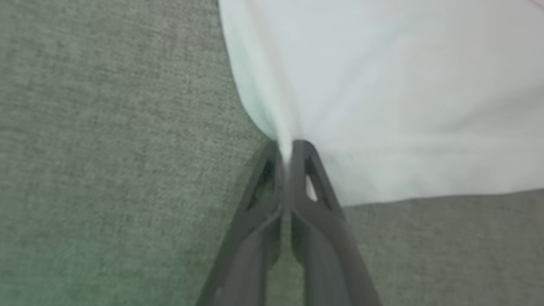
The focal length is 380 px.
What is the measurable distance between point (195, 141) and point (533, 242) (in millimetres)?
117

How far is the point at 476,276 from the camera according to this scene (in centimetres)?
11.8

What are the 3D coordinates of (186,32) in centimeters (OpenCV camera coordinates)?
(-2.2, -3.1, 9.7)

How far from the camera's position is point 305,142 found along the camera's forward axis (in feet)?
0.34

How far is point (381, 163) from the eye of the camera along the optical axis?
110 mm

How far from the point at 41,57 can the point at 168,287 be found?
0.06 metres

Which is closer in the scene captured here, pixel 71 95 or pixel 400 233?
pixel 71 95

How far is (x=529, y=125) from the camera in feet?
0.41

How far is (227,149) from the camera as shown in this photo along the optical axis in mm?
98

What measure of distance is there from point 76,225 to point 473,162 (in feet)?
0.38

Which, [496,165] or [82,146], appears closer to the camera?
[82,146]

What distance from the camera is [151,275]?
9.0 cm

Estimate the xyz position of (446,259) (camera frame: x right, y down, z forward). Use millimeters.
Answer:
(54, 33, 115)

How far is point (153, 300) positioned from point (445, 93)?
0.331ft

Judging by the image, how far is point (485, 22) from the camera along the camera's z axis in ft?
0.39

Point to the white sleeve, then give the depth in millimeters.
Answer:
(407, 49), 112 millimeters

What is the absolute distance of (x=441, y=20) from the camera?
11.6 centimetres
